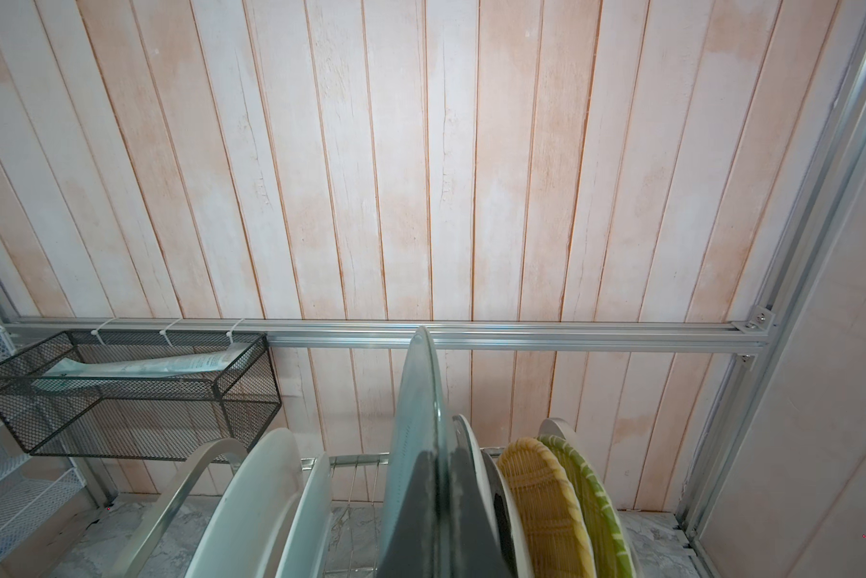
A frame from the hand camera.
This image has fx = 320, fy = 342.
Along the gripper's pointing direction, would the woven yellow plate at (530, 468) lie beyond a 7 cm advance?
yes
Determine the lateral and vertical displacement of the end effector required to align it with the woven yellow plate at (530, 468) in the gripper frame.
right 7 cm, then down 15 cm
